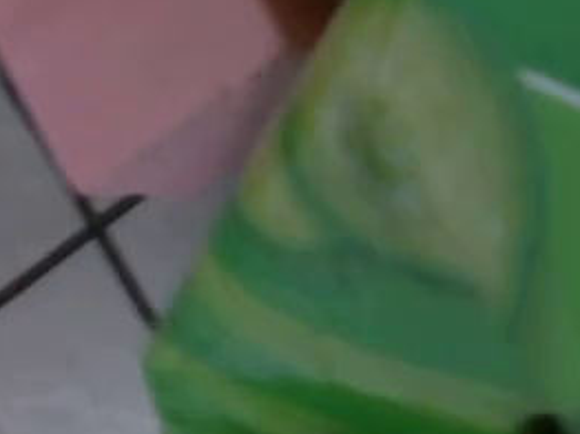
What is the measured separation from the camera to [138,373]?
0.704 ft

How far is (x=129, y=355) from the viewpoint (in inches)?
8.48

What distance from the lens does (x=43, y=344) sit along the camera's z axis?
222 millimetres

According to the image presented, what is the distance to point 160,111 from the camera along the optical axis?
0.17 meters
